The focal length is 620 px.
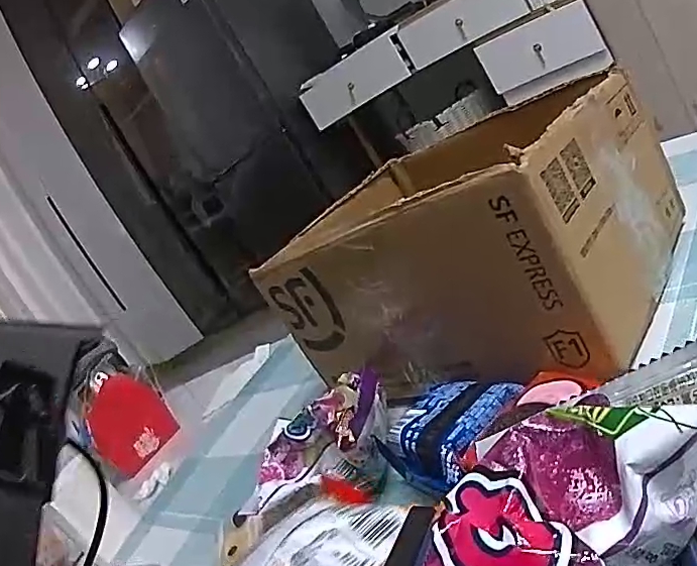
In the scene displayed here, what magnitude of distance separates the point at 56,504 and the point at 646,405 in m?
0.731

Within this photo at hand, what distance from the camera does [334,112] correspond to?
6.707 feet

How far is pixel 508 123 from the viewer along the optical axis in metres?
0.375

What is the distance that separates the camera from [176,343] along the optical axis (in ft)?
11.269

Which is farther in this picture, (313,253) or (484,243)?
(313,253)

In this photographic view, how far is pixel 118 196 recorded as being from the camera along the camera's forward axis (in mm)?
3014

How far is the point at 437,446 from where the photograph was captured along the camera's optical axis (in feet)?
0.774

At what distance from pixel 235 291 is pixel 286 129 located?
998mm

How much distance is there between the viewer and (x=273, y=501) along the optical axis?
27.1cm

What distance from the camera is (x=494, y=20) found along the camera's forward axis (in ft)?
5.424

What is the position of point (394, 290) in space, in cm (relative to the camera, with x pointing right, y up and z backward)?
(2.2, -0.3, -28.7)

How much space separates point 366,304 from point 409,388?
55 mm

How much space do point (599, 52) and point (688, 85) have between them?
26.1 cm

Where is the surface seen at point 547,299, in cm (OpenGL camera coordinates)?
(7.8, -0.6, -23.4)

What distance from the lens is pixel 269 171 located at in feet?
7.722

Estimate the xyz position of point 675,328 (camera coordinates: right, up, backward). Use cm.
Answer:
(14.4, -1.8, -24.6)

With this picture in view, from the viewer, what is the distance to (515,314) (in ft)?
0.815

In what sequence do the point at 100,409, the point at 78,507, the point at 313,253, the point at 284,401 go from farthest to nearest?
1. the point at 100,409
2. the point at 78,507
3. the point at 284,401
4. the point at 313,253

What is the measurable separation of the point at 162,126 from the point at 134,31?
0.453 meters

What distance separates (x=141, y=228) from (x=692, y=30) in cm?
258.5

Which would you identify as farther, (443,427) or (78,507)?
(78,507)

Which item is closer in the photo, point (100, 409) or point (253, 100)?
point (100, 409)

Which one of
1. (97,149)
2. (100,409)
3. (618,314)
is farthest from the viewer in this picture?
(97,149)
